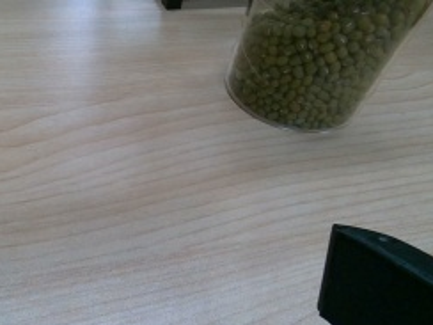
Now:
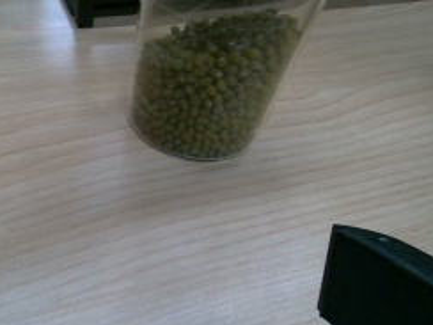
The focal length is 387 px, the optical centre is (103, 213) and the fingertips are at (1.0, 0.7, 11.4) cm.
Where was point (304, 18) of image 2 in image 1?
out of view
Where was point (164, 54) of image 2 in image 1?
[280, 23]
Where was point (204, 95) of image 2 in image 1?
[322, 62]
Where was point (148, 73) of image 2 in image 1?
[263, 42]
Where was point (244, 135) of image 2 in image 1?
[350, 107]
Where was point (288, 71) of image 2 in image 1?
[404, 42]
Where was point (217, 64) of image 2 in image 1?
[343, 30]
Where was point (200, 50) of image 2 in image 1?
[319, 18]
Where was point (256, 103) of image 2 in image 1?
[371, 73]
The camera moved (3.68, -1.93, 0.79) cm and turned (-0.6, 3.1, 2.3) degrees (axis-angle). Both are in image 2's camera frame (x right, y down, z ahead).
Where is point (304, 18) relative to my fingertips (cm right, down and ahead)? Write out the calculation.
Match in image 1: out of view, so can't triangulate
Depth ≈ 13.1 cm
Right of the camera = (x − centre x) × depth ÷ focal length = (304 − 103) × 13.1 ÷ 387 = 6.8 cm
Down from the camera = (y − centre y) × depth ÷ focal length = (18 − 213) × 13.1 ÷ 387 = -6.6 cm
From the fingertips = (right, down, depth) − fingertips = (6.8, -6.6, 13.1) − (1.0, 0.7, 11.4) = (5.8, -7.3, 1.7) cm
Would the fingertips close on that exact spot? no
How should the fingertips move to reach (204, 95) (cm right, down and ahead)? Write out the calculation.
Match in image 1: (322, 62)
Lens distortion: small
Corrected for the turn = (322, 62) rotated by (0.6, -3.1, -2.3) degrees = (290, 54)
Shift in x = 290 − 204 = 86 px
Pixels from centre = 290 − 103 = 187 px
Depth = (focal length × move right − pixels from centre × move ahead) ÷ shift = (387 × 3.68 − 187 × 0.79) ÷ 86 = (1424.16 − 147.73) ÷ 86 = 1276.43 ÷ 86 = 14.8 cm
Right of the camera = (x − centre x) × depth ÷ focal length = (204 − 103) × 14.8 ÷ 387 = 3.9 cm
Down from the camera = (y − centre y) × depth ÷ focal length = (95 − 213) × 14.8 ÷ 387 = -4.5 cm
From the fingertips = (right, down, depth) − fingertips = (3.9, -4.5, 14.8) − (1.0, 0.7, 11.4) = (2.9, -5.2, 3.4) cm
Would the fingertips close on that exact spot? no
